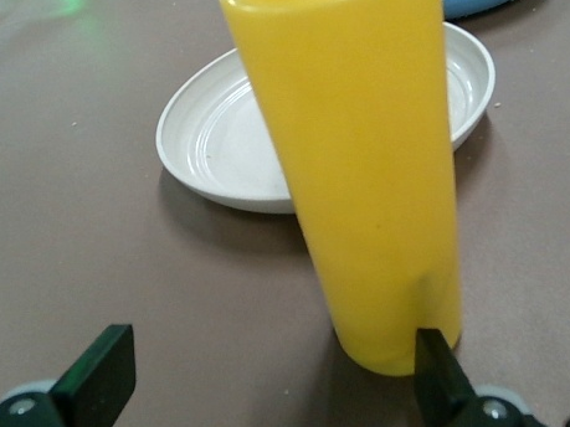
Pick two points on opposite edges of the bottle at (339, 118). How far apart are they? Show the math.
True size ≈ 4.2 cm
Edges: (268, 124), (447, 111)
Apparent size = √((447 - 268)² + (124 - 111)²) = 179 px
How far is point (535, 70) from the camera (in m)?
0.297
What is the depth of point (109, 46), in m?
0.503
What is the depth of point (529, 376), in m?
0.158
